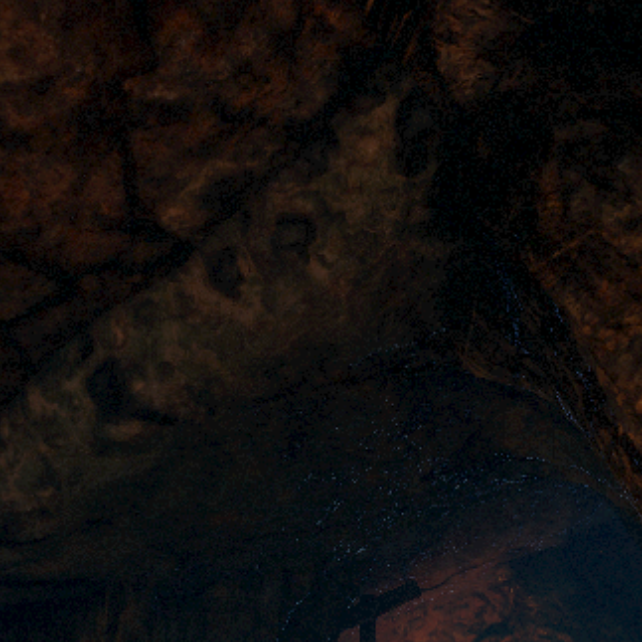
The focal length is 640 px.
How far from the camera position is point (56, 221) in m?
3.76

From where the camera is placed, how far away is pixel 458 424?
19.4 feet

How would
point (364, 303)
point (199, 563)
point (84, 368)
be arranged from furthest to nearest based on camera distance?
point (199, 563) → point (84, 368) → point (364, 303)

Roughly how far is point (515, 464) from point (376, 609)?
2890mm

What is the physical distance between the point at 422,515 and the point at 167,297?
4846 mm

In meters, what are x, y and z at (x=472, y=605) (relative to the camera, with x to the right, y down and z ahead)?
(2.72, 5.15, 11.63)

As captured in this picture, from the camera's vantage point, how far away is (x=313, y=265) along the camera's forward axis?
3.94 meters

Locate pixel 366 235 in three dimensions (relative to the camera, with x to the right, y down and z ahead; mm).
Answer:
(270, -516, 3829)

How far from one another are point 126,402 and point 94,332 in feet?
1.76

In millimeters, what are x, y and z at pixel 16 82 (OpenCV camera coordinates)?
(-1509, -1181, 3112)

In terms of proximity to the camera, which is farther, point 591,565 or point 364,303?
point 591,565

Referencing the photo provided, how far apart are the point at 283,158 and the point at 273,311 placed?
0.97 m

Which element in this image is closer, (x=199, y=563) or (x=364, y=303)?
(x=364, y=303)

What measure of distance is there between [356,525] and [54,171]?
4920 millimetres

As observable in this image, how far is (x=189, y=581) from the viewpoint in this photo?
256 inches

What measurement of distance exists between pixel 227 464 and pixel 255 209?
2.14 m

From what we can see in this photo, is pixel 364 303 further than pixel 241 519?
No

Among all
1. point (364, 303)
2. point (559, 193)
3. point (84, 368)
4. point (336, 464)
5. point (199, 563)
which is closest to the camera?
point (559, 193)

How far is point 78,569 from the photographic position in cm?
540

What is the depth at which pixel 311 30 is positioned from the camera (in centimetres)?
341

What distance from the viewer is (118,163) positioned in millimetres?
3596

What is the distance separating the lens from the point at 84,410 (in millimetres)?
4497

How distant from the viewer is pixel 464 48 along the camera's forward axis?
11.2ft
